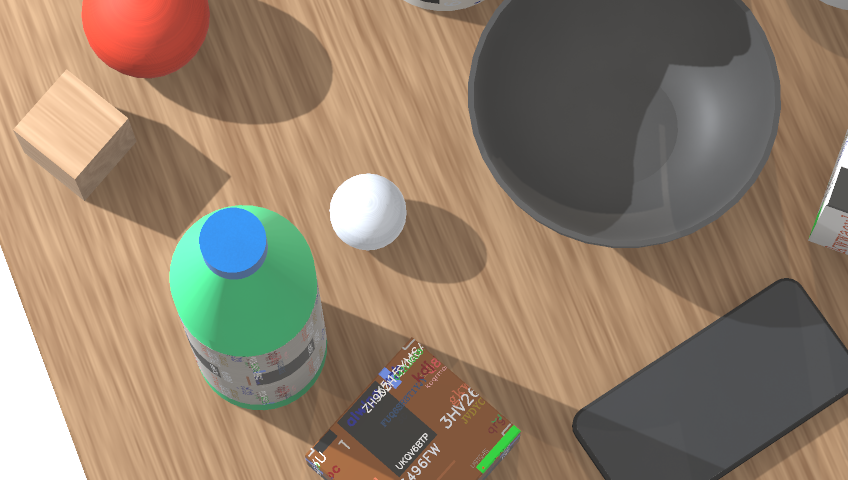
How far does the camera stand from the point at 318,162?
1513 mm

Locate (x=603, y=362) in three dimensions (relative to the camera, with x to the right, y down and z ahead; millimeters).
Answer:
(93, 63, 1485)

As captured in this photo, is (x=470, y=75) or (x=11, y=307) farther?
(x=11, y=307)

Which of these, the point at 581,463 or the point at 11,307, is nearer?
the point at 581,463

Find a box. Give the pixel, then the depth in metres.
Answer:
(414, 427), 1.449 metres

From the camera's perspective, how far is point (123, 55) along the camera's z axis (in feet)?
4.845

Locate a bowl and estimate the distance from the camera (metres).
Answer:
(624,113), 1.515 metres

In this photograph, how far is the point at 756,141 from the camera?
4.834 feet

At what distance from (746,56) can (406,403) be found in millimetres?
253

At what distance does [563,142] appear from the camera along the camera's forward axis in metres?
1.511

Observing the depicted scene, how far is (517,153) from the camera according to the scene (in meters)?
1.495

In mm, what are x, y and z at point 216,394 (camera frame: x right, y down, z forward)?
(-107, 80, 1482)

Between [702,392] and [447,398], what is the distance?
13.3cm

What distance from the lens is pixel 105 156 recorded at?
58.52 inches

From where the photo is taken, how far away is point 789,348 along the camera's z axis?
4.850 feet

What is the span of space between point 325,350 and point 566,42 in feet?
0.684

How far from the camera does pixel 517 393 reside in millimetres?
1481

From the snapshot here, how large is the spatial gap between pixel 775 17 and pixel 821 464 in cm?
24.2

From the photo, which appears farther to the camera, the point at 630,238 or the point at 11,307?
the point at 11,307
